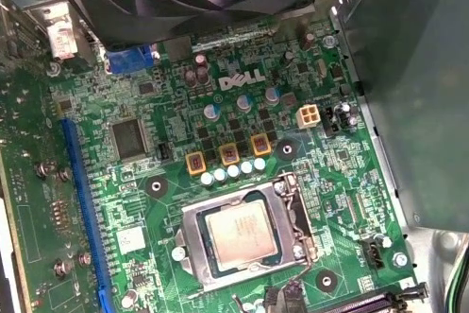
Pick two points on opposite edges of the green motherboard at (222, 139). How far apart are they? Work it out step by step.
True size ≈ 17.9 cm
Edge pixels: (2, 182), (362, 113)
Size in pixels = √((362 - 2)² + (182 - 113)²) = 367 px
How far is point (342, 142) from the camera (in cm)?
21.7
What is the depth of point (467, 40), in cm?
13.5
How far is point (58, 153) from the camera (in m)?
0.177
